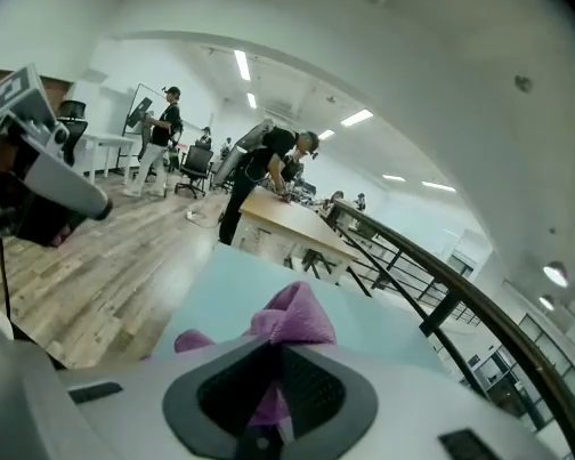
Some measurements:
front-most of the spot at pixel (306, 331), the person near (270, 169) = the spot at pixel (306, 331)
measured depth of the spot at pixel (302, 239) = 3.4 ft
the spot at pixel (385, 253) depth (from camera) = 8.2 ft
measured depth of the spot at pixel (235, 332) = 0.8 ft
the spot at pixel (202, 168) depth value = 11.2 ft
